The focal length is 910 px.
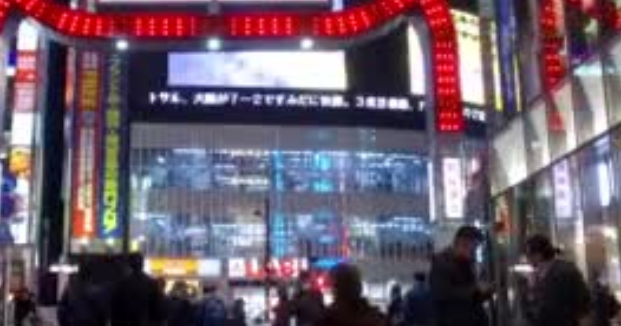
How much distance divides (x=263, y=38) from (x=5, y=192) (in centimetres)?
1012

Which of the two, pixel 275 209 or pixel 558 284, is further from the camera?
pixel 275 209

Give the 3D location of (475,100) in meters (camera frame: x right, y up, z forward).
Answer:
(12.09, 4.60, 68.55)

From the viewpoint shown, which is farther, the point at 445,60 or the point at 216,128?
the point at 216,128

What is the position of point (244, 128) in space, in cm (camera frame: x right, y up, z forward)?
(-496, 253, 6717)

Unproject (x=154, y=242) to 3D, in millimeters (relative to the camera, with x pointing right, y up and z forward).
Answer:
(-11351, -5756, 64958)

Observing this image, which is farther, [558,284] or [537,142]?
[537,142]

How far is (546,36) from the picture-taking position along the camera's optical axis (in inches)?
616

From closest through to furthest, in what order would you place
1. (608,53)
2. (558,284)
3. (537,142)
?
(558,284)
(608,53)
(537,142)

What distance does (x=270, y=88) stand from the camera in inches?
2690

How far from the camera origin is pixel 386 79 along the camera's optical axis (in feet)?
234

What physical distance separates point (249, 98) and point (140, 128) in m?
8.45

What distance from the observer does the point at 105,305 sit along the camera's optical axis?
995cm

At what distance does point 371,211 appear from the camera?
67857 millimetres

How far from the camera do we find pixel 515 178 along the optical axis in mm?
17124

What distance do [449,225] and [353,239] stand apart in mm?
51967

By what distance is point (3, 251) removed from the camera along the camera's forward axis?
56.6 ft

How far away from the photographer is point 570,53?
14481mm

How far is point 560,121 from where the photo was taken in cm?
1480

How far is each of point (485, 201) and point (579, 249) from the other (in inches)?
180

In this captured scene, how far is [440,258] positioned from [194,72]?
62.4 metres

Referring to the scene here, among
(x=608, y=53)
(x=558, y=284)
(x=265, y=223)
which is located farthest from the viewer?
(x=265, y=223)

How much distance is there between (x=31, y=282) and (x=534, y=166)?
3179 centimetres
